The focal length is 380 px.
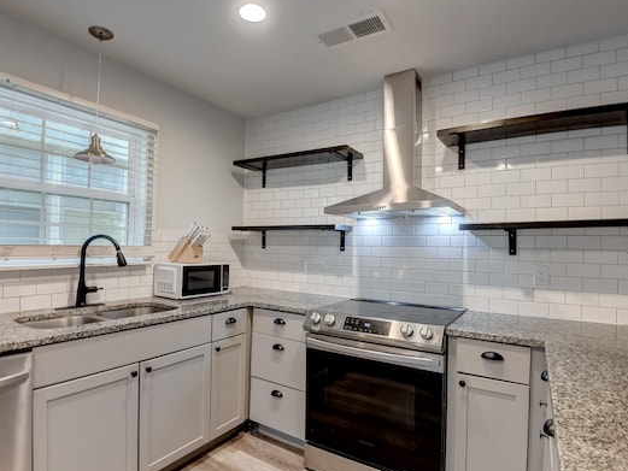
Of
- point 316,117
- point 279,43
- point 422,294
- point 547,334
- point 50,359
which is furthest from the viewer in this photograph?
point 316,117

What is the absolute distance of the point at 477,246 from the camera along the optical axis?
2.56 metres

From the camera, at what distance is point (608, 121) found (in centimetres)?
218

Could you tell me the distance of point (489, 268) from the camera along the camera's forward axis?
2.51m

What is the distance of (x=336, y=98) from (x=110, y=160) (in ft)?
6.08

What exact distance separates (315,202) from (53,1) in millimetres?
2110

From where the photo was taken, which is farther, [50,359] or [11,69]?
[11,69]

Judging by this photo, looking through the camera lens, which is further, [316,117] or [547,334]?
[316,117]

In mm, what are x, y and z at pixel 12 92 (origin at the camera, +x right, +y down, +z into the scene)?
(-1656, -787, 2017)

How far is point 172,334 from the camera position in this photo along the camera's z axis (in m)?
2.10

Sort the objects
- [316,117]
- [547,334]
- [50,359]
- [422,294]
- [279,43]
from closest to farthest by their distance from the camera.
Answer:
[50,359]
[547,334]
[279,43]
[422,294]
[316,117]

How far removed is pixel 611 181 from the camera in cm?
222

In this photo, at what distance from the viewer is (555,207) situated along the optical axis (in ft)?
7.70

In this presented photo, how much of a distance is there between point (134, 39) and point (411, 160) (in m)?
1.91

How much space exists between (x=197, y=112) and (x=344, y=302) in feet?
6.47

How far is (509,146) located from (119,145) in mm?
2627

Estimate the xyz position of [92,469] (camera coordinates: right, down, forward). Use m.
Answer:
(-1.05, 1.11, 1.73)

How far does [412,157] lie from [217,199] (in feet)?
5.60

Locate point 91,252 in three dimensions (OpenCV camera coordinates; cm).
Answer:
(-142, 11, 234)

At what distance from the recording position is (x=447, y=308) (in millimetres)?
2556

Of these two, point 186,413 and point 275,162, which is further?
point 275,162

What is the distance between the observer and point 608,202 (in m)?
2.23

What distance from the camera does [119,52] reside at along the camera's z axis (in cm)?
240
